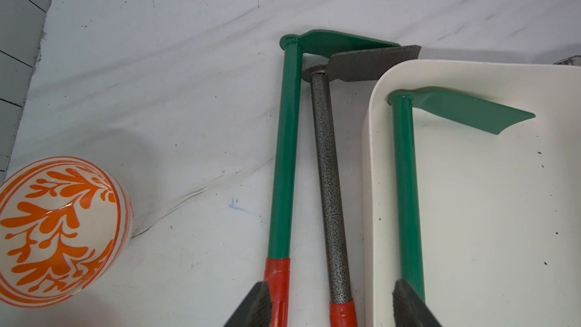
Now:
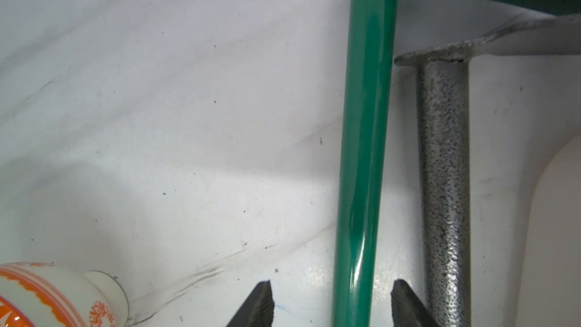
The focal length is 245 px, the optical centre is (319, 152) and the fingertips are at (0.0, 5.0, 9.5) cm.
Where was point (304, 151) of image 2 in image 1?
[261, 120]
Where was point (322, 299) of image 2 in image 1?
[268, 201]
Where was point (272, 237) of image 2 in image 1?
[240, 166]
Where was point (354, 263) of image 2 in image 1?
[285, 174]
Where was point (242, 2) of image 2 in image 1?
[236, 55]
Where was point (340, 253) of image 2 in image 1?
[277, 170]
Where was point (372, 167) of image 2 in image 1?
[292, 126]
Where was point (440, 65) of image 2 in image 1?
[316, 75]
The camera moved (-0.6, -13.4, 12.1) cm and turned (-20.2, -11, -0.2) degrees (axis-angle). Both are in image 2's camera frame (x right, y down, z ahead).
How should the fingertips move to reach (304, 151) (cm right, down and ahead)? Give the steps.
Same point in image 1: (261, 120)
Lens distortion: small
With the camera's turn undone = (261, 120) rotated by (20.2, 11, 0.2) degrees = (306, 26)
Parallax in y = 26 - 151 = -125 px
Pixels from centre = 26 - 152 = -126 px
Depth = (focal length * move down - pixels from centre * move ahead) / parallax = (245 * (-13.4) - (-126) * 12.1) / (-125) = (-3283 - (-1524.6)) / (-125) = -1758.4 / (-125) = 14.1 cm
Right of the camera = (x - centre x) * depth / focal length = (304 - 319) * 14.1 / 245 = -0.9 cm
Down from the camera = (y - centre y) * depth / focal length = (151 - 152) * 14.1 / 245 = -0.1 cm
From the fingertips = (right, down, depth) - fingertips = (-0.9, -0.1, 14.1) - (0.0, 5.0, 9.5) = (-0.9, -5.1, 4.6) cm
Between the fingers? no
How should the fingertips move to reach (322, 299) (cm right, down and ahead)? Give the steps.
Same point in image 1: (268, 201)
Lens distortion: small
With the camera's turn undone = (268, 201) rotated by (20.2, 11, 0.2) degrees = (316, 113)
Parallax in y = 113 - 299 = -186 px
Pixels from centre = 113 - 152 = -39 px
Depth = (focal length * move down - pixels from centre * move ahead) / parallax = (245 * (-13.4) - (-39) * 12.1) / (-186) = (-3283 - (-471.9)) / (-186) = -2811.1 / (-186) = 15.1 cm
Right of the camera: about 0.2 cm
Down from the camera: about 8.6 cm
From the fingertips = (right, down, depth) - fingertips = (0.2, 8.6, 15.1) - (0.0, 5.0, 9.5) = (0.2, 3.6, 5.6) cm
Between the fingers? no
